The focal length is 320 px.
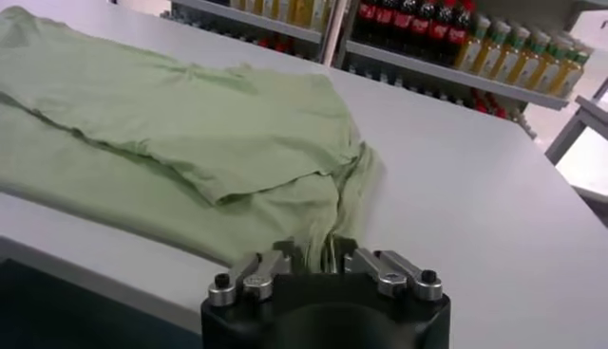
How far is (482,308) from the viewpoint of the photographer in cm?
24.8

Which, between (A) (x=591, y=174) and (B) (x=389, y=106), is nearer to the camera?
(B) (x=389, y=106)

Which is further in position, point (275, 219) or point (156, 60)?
point (156, 60)

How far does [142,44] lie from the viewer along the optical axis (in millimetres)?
548

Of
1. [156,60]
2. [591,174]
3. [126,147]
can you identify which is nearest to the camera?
[126,147]

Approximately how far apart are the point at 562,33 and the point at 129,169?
1.650 meters

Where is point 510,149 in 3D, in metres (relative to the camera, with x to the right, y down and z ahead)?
(0.338, -0.048, 0.521)

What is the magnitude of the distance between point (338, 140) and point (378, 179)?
0.227ft

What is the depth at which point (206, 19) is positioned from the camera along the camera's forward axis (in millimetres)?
1572

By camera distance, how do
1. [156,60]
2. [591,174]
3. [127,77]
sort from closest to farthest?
[127,77], [156,60], [591,174]

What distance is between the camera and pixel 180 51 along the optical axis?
55.9cm

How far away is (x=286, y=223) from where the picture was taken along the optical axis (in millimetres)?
274

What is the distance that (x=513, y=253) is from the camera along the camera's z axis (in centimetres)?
31.0

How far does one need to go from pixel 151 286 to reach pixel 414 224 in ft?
0.779

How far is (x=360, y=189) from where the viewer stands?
0.323 metres

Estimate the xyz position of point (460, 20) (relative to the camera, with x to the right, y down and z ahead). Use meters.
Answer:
(0.568, -0.587, 1.162)

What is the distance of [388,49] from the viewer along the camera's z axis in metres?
1.257

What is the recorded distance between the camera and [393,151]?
42.8 centimetres

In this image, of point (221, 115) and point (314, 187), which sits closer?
point (314, 187)

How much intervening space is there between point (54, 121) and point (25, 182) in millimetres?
92

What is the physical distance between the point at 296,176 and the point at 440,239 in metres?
0.152

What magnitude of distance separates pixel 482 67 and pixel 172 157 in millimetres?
1289

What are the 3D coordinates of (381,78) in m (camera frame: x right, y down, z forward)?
(0.327, -0.442, 1.391)
